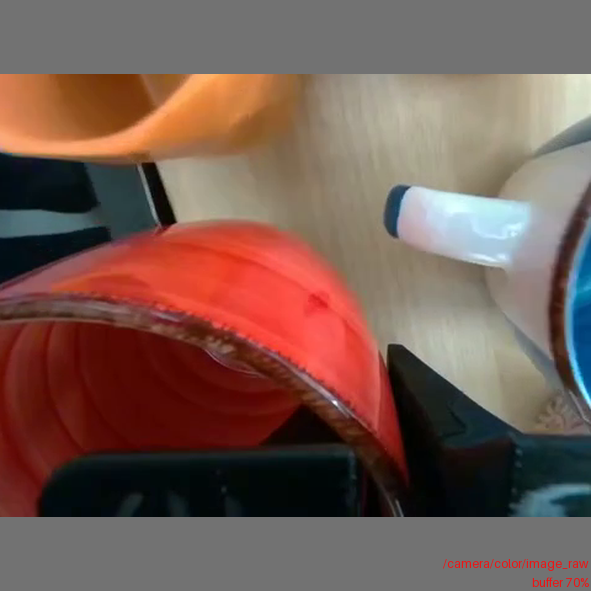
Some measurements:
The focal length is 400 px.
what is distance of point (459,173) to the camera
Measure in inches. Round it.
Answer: 6 inches
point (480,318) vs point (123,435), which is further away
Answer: point (480,318)
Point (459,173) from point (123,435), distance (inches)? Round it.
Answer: 6 inches
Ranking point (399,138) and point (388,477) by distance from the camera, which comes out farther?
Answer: point (399,138)
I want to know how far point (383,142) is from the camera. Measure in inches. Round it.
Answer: 6 inches
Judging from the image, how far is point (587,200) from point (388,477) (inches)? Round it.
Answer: 2 inches
